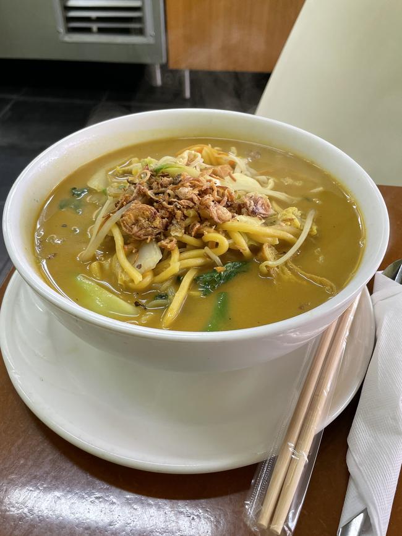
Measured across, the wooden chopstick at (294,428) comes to 6 millimeters.
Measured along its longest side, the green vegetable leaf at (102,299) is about 37 millimeters.
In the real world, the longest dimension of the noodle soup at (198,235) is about 189 millimeters.
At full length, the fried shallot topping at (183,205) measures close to 88 millimeters.
